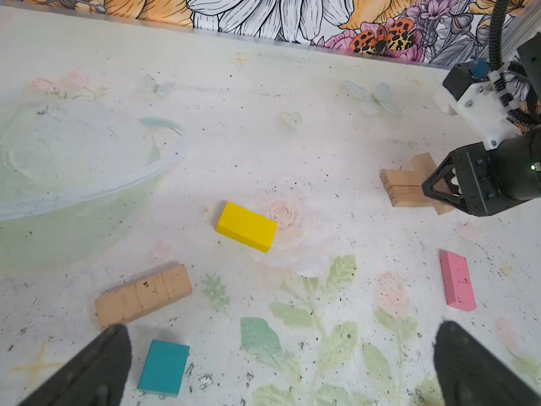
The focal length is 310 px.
(1) For a person standing where the camera is and facing the same way, which hand, right or left, is farther from the teal block @ (163,367)?
Solution: right
(2) Should the gripper head right in the camera's view if it wants to get sideways closer to the loose tan bar?
Solution: no
(3) Going from the bottom of the image toward the top, which do you get to later: the teal block @ (163,367) or the loose tan bar?
Solution: the loose tan bar
